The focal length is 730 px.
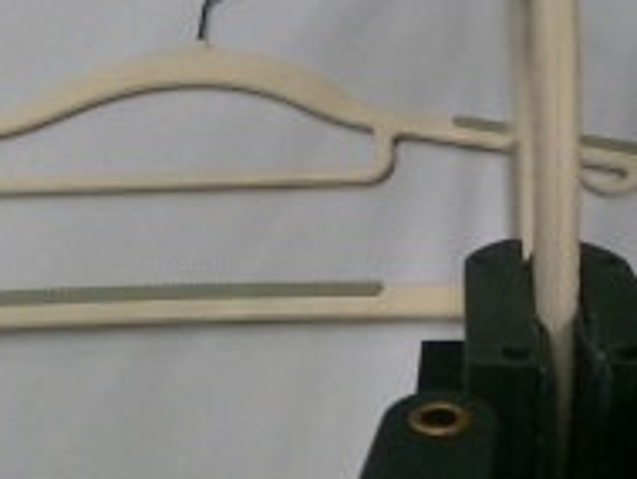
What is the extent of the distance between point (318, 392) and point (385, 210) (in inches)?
2.75

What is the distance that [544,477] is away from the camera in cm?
7.9

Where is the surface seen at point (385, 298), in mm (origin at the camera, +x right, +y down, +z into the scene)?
(22, 19, 230)

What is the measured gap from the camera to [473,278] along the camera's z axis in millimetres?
95

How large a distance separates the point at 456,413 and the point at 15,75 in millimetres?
289

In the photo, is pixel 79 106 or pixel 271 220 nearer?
pixel 271 220

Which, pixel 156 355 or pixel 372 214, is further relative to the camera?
pixel 372 214

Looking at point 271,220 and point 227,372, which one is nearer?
point 227,372

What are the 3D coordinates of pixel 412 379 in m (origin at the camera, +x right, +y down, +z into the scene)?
(0.028, 0.042, 0.217)

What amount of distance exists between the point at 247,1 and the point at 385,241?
14.2 cm

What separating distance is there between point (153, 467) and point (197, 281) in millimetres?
61

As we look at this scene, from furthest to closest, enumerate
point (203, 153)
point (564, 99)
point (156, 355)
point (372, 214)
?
1. point (203, 153)
2. point (372, 214)
3. point (156, 355)
4. point (564, 99)

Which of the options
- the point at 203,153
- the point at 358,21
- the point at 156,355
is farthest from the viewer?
the point at 358,21

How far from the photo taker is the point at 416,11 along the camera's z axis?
1.032 ft

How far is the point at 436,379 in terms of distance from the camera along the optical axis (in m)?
0.085

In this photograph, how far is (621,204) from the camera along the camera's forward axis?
24.3 centimetres

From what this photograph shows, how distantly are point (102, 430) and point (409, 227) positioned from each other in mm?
112

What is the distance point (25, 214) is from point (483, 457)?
239mm

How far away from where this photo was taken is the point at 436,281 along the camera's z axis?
23.6cm

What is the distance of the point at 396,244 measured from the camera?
246mm

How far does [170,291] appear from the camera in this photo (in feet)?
0.807

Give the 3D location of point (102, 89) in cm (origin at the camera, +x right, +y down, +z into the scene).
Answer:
(-8.0, -5.7, 30.2)

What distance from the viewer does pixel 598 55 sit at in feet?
0.940
